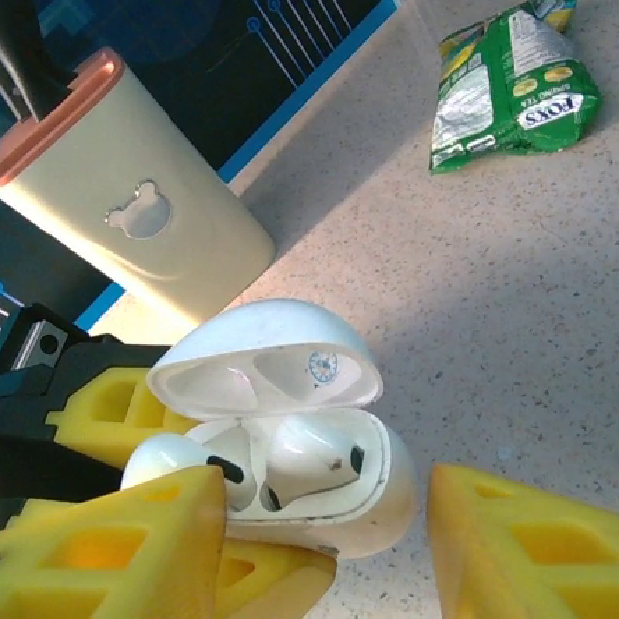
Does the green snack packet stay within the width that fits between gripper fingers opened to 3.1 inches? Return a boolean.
false
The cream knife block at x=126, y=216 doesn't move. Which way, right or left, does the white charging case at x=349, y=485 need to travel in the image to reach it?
left
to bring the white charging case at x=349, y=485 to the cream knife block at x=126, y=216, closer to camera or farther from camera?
farther
